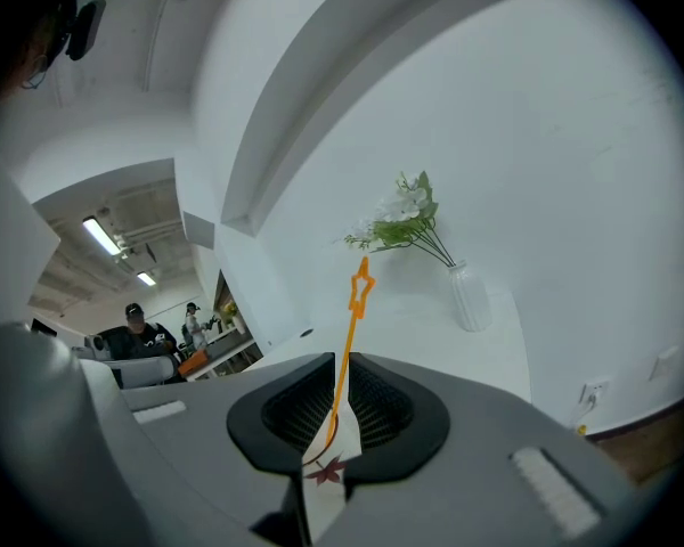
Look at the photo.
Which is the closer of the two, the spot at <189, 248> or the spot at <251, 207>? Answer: the spot at <251, 207>
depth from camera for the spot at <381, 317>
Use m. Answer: 0.526 metres
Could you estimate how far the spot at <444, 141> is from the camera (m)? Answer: 0.259 metres
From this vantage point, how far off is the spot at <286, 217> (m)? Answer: 0.671 metres
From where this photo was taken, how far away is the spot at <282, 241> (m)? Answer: 0.759 metres
